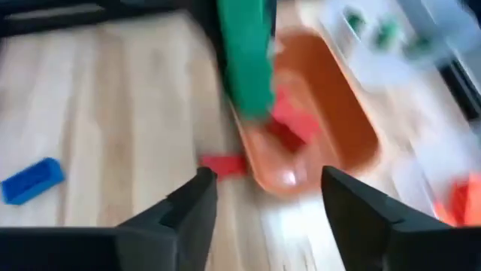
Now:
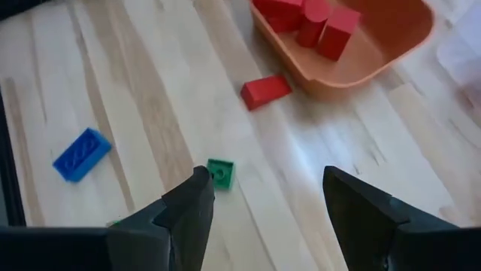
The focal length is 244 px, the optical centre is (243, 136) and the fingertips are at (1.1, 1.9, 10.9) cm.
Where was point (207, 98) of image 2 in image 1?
[168, 157]
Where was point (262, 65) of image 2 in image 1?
[228, 140]
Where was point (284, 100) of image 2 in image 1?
[237, 179]
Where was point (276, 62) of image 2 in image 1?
[241, 141]
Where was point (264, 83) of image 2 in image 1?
[222, 160]
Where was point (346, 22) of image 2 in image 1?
[306, 128]
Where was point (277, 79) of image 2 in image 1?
[236, 158]
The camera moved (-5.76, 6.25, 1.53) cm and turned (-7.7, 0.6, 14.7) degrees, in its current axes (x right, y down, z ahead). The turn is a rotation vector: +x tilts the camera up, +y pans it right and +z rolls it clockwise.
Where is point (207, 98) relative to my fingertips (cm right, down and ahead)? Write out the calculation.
In image 1: (168, 157)
Lens distortion: small
With the camera's turn undone = (168, 157) rotated by (7.7, -0.6, -14.7) degrees = (169, 143)
Disparity in y = 143 − 98 = 45 px
Pixels from centre = 143 − 136 = 7 px
Depth = (focal length × move down − pixels from centre × move ahead) / disparity = (244 × 6.25 − 7 × 1.53) / 45 = (1525 − 10.71) / 45 = 1514.29 / 45 = 33.7 cm
Right of the camera = (x − centre x) × depth / focal length = (207 − 243) × 33.7 / 244 = -5.0 cm
Down from the camera = (y − centre y) × depth / focal length = (98 − 136) × 33.7 / 244 = -5.2 cm
Offset = (right, down, depth) − fingertips = (-5.0, -5.2, 33.7) − (1.1, 1.9, 10.9) = (-6.1, -7.1, 22.8) cm
Between the fingers? no
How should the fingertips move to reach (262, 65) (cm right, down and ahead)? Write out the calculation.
In image 1: (228, 140)
Lens distortion: small
With the camera's turn undone = (228, 140) rotated by (7.7, -0.6, -14.7) degrees = (223, 111)
Disparity in y = 111 − 65 = 46 px
Pixels from centre = 111 − 136 = -25 px
Depth = (focal length × move down − pixels from centre × move ahead) / disparity = (244 × 6.25 − (-25) × 1.53) / 46 = (1525 − (-38.25)) / 46 = 1563.25 / 46 = 34.0 cm
Right of the camera = (x − centre x) × depth / focal length = (262 − 243) × 34.0 / 244 = 2.6 cm
Down from the camera = (y − centre y) × depth / focal length = (65 − 136) × 34.0 / 244 = -9.9 cm
Offset = (right, down, depth) − fingertips = (2.6, -9.9, 34.0) − (1.1, 1.9, 10.9) = (1.5, -11.8, 23.1) cm
Between the fingers? no
